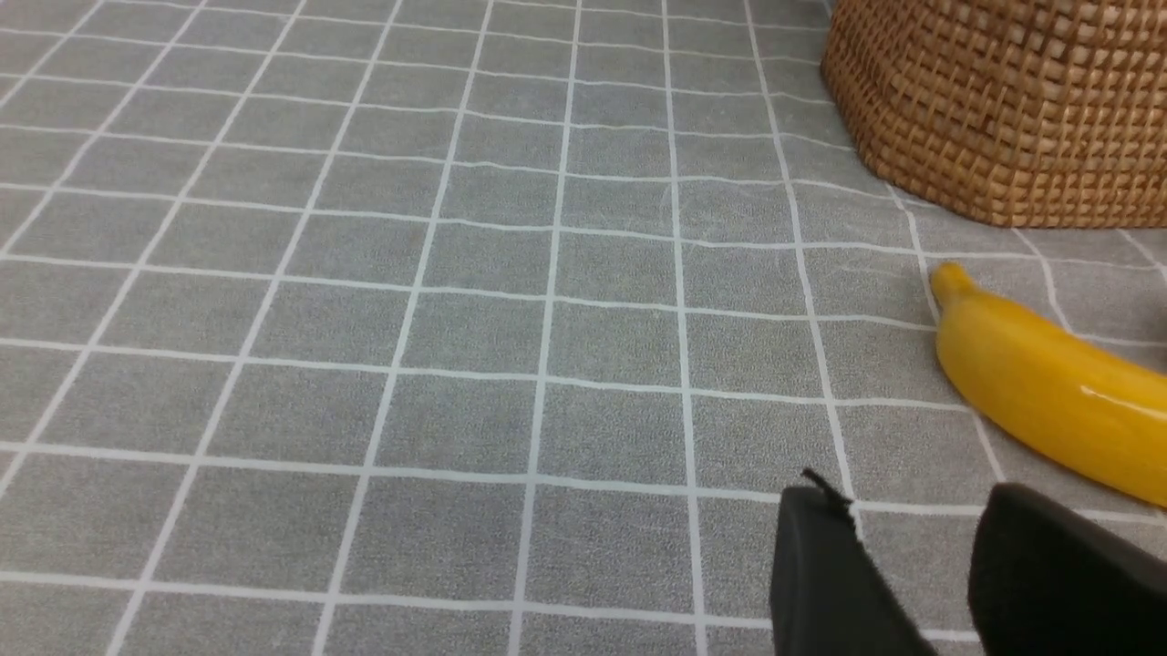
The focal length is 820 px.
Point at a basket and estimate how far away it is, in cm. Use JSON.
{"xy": [1003, 110], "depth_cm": 31.1}
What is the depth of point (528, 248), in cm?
30.9
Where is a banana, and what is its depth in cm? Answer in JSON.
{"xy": [1049, 382], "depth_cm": 24.3}
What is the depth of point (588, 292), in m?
0.293
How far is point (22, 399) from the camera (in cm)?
24.1
